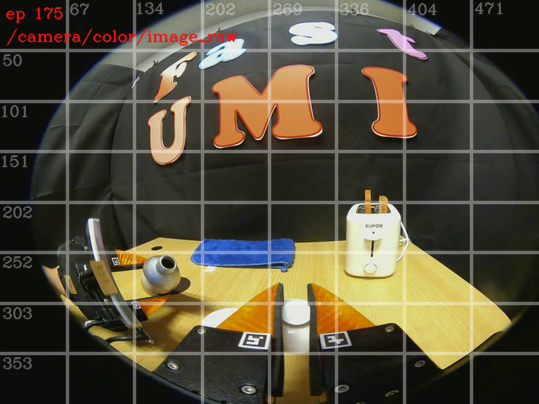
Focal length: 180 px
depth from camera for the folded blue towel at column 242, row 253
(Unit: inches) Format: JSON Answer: {"result_in": 22}
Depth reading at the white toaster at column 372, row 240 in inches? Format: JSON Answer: {"result_in": 12}
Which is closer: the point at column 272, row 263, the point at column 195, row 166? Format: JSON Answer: {"result": "point at column 272, row 263"}
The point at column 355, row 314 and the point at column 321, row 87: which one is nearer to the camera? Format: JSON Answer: {"result": "point at column 355, row 314"}
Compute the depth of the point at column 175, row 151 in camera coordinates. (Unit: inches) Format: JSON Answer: {"result_in": 26}
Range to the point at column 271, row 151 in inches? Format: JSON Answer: {"result_in": 22}
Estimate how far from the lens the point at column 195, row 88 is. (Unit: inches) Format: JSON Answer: {"result_in": 23}
